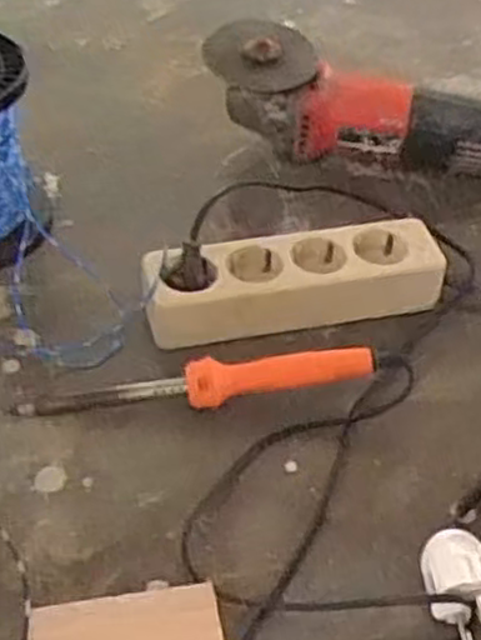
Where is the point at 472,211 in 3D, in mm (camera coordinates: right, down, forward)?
(188, -86, 717)

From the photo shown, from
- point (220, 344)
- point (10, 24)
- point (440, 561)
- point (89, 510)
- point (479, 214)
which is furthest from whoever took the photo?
point (10, 24)

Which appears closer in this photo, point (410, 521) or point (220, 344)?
point (410, 521)

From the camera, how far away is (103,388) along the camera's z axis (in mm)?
545

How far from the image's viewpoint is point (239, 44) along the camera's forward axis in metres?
0.709

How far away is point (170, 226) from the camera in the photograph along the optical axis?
69.9 cm

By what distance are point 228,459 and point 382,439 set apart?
0.315 ft

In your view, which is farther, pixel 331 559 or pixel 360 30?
pixel 360 30

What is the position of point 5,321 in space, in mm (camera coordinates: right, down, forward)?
(-157, 2, 596)

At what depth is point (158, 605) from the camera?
428 mm

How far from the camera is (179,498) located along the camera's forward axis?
1.629ft

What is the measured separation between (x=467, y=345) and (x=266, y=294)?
0.143 metres

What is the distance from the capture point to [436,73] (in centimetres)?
89.0

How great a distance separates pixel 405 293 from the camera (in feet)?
1.973

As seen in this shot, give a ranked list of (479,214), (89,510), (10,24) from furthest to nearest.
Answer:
(10,24) → (479,214) → (89,510)

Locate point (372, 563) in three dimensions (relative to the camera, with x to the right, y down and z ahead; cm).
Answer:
(7.3, 13.4, 47.3)

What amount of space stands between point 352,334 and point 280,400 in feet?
0.315

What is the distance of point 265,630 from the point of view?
441mm

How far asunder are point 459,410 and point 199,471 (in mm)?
171

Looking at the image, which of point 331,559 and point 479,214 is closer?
point 331,559

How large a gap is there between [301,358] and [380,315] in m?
0.093

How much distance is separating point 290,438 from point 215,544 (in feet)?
0.282

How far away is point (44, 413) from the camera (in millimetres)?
535
